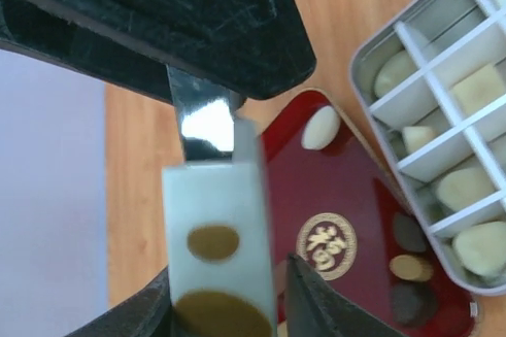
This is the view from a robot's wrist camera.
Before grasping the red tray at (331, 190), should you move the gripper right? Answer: Yes
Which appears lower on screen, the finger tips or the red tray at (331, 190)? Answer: The finger tips
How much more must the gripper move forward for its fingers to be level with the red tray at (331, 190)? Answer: Roughly 16.8cm
